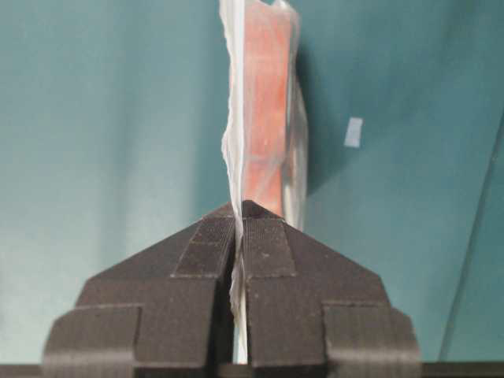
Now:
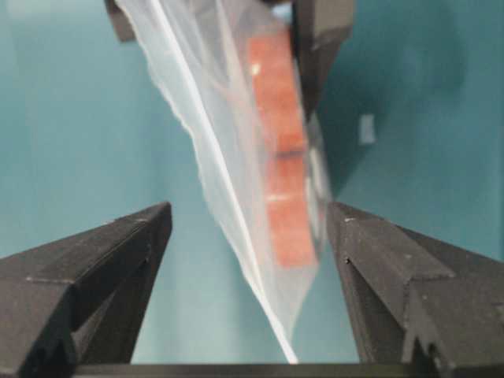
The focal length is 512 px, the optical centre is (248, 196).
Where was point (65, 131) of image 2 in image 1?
[29, 69]
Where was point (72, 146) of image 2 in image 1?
[34, 87]
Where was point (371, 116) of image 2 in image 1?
[359, 121]
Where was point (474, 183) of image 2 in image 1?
[449, 208]
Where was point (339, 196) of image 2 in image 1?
[312, 195]
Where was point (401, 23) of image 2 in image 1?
[414, 28]
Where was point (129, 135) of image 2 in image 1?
[100, 87]
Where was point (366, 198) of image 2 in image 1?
[339, 201]
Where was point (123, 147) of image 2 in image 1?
[91, 99]
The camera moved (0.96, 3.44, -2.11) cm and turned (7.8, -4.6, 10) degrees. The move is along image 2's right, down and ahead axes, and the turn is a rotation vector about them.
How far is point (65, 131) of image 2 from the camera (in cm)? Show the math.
In image 1: (29, 69)
Lens distortion: small
Corrected for the turn = (29, 69) rotated by (-7.8, 4.6, -10) degrees = (68, 178)
Disparity in y = 178 - 131 = 47 px
Pixels from centre = 178 - 196 = -18 px
Depth = (focal length · move down - pixels from centre · move ahead) / disparity = (512 · 3.44 - (-18) · (-2.11)) / 47 = (1761.28 - 37.98) / 47 = 1723.3 / 47 = 36.7 cm
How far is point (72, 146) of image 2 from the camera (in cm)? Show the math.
In image 1: (34, 87)
Lens distortion: small
Corrected for the turn = (34, 87) rotated by (-7.8, 4.6, -10) degrees = (74, 193)
Disparity in y = 193 - 146 = 47 px
Pixels from centre = 193 - 196 = -3 px
Depth = (focal length · move down - pixels from centre · move ahead) / disparity = (512 · 3.44 - (-3) · (-2.11)) / 47 = (1761.28 - 6.33) / 47 = 1754.95 / 47 = 37.3 cm
